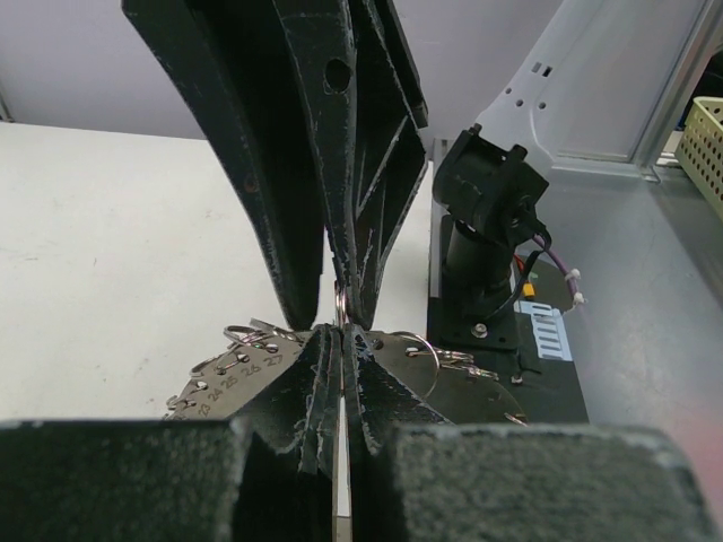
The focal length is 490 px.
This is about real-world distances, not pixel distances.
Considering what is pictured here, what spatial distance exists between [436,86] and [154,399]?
54.2 centimetres

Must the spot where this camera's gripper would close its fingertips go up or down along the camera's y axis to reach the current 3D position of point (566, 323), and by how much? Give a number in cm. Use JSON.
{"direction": "down", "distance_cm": 3.1}

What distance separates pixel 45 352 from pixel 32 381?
0.029 metres

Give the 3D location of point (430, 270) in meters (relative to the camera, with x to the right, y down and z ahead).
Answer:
(0.072, 0.000, 0.514)

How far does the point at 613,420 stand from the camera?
39.4 cm

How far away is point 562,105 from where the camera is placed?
0.392m

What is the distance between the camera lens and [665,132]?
2.192ft

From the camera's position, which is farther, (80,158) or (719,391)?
(80,158)

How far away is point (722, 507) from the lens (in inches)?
13.60

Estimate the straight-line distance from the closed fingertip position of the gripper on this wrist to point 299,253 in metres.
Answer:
0.033

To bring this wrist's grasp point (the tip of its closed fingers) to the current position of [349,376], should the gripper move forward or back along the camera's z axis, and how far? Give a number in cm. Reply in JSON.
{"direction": "back", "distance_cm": 4.8}

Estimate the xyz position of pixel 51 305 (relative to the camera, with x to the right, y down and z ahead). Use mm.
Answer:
(-293, 32, 450)

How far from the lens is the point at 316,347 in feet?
0.394

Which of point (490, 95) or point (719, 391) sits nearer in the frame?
point (719, 391)

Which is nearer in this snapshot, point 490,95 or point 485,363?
point 485,363

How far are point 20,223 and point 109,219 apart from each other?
9.9 centimetres

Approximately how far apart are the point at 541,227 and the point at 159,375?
340mm

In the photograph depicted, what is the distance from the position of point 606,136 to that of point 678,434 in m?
0.447

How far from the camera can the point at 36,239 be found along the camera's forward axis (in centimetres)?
52.1

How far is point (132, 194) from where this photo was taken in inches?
23.39

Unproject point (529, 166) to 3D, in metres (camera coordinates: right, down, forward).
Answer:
(0.135, -0.084, 0.400)

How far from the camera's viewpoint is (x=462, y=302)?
1.555ft

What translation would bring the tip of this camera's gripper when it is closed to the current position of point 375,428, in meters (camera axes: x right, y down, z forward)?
(0.008, 0.004, -0.076)

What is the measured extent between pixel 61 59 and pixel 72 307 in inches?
18.63

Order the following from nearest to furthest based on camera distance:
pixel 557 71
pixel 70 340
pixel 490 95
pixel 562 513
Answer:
pixel 562 513 → pixel 557 71 → pixel 70 340 → pixel 490 95

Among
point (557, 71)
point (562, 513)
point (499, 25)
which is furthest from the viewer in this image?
point (499, 25)

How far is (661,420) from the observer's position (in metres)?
0.397
